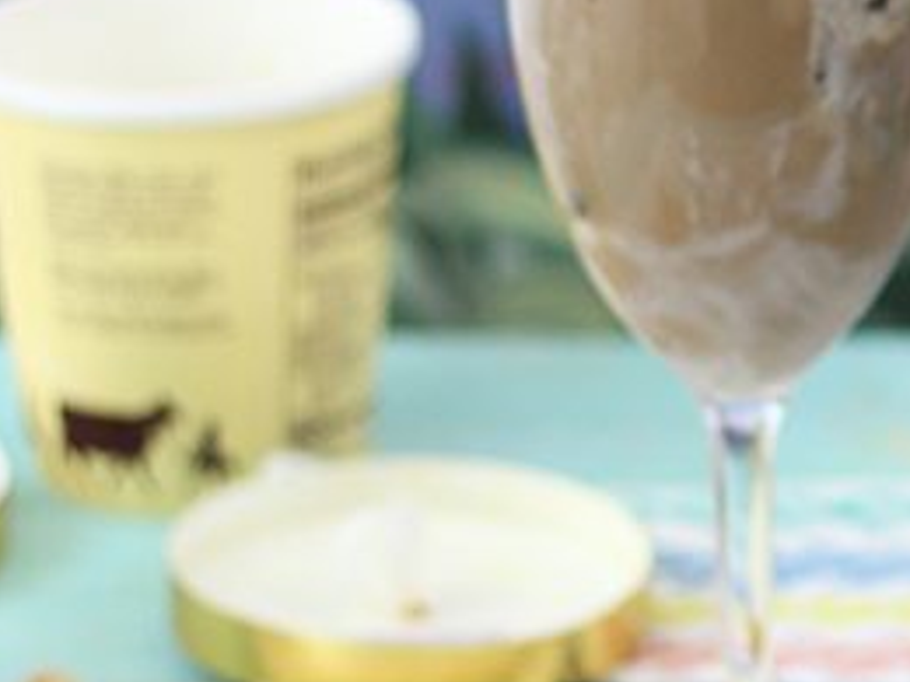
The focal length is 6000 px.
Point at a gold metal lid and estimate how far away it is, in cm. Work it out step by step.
Pixel: (407, 578)
Opposite edges: (173, 575), (645, 578)
Apparent span = √((645 - 173)² + (578 - 575)²) = 472 px
Physical span ≈ 9.3 cm
Depth = focal length · physical span / apparent span = 6000 · 9.3 / 472 = 118.2 cm
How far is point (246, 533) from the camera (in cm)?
119.4
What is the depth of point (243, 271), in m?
1.23
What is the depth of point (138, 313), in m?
1.23
